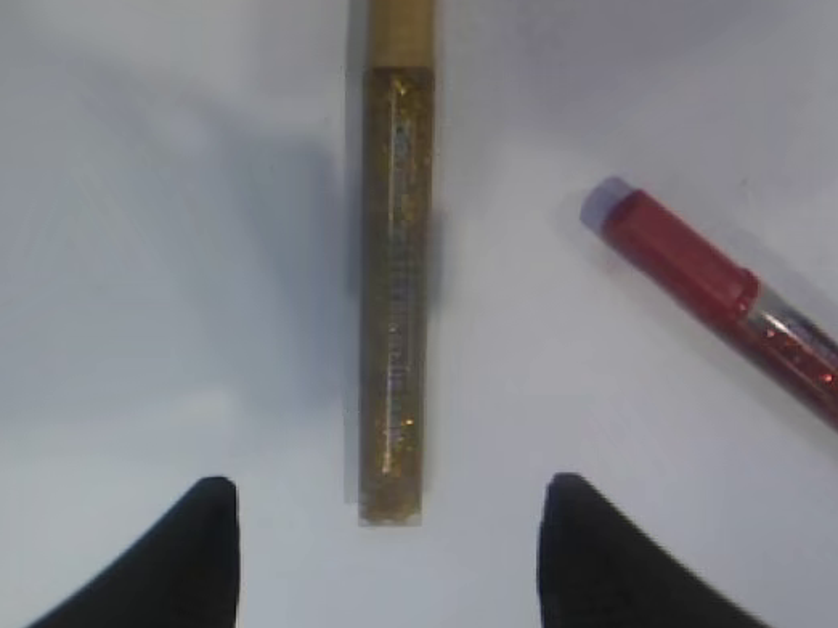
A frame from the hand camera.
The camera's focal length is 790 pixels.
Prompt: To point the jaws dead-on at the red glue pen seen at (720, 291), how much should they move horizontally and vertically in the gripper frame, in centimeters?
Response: Right: 6.7 cm; up: 2.1 cm.

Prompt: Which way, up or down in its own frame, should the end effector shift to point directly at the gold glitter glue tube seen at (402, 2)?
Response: Up.

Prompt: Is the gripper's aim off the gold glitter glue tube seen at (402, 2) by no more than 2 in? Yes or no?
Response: No.

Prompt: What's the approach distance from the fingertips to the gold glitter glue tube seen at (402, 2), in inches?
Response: Around 2.1 in.

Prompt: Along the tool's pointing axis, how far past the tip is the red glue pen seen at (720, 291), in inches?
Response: Around 2.0 in.

